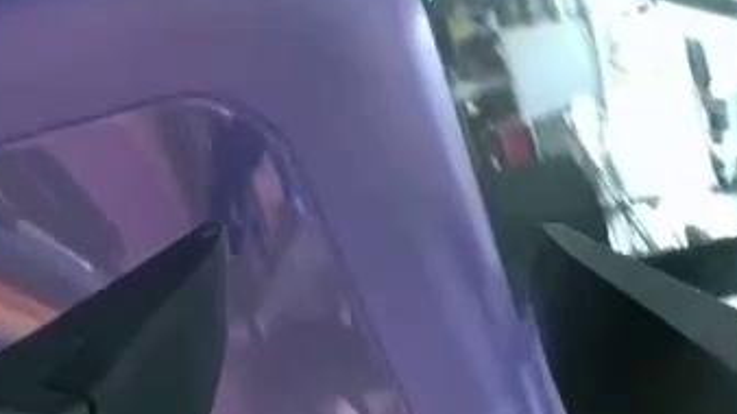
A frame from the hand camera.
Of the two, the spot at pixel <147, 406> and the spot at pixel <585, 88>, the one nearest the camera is the spot at pixel <147, 406>.
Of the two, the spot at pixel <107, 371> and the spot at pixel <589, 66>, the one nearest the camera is the spot at pixel <107, 371>.
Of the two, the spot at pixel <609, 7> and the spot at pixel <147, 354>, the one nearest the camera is the spot at pixel <147, 354>.
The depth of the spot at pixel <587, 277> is 3.6 inches.
